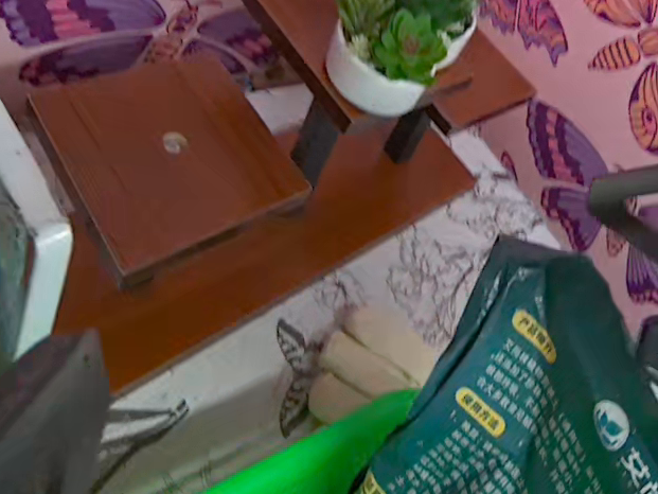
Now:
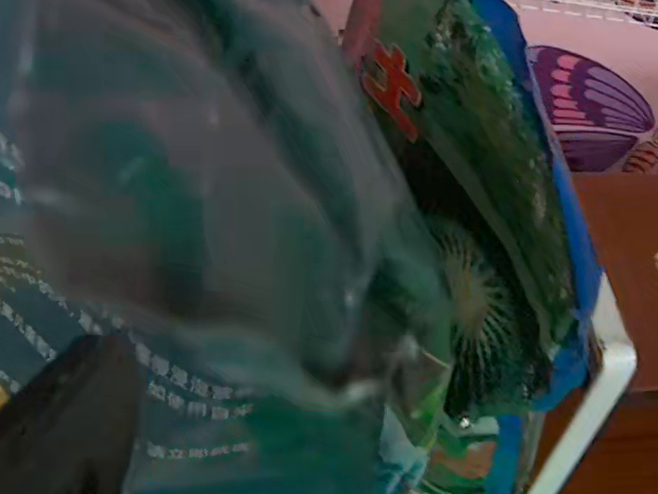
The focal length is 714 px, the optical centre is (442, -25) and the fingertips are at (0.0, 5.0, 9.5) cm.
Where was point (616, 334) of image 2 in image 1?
[48, 217]
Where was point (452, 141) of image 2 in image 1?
out of view
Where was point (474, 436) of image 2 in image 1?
out of view
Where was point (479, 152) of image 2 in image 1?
out of view
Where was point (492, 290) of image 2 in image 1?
out of view
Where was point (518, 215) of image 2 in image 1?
out of view
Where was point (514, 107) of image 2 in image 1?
out of view
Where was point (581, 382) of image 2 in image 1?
[19, 274]
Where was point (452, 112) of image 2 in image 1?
out of view
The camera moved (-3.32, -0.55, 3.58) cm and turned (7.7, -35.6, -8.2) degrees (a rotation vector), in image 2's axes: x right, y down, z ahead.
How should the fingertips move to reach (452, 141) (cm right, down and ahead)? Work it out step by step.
Match in image 1: out of view, so can't triangulate
Estimated depth ≈ 21.7 cm
Right of the camera ≈ 0.3 cm
Down from the camera ≈ 4.7 cm
From the fingertips = (right, down, depth) − fingertips = (0.3, 4.7, 21.7) − (0.0, 5.0, 9.5) = (0.3, -0.3, 12.2) cm
Would closing now pinch that exact spot? no
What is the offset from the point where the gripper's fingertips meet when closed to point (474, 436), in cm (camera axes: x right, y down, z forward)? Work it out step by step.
Match in image 1: out of view, so can't triangulate
Estimated depth ≈ 24.4 cm
Right of the camera ≈ 1.1 cm
Down from the camera ≈ 14.8 cm
From the fingertips = (right, down, depth) − fingertips = (1.1, 14.8, 24.4) − (0.0, 5.0, 9.5) = (1.1, 9.8, 14.9) cm
Would closing now pinch that exact spot? no
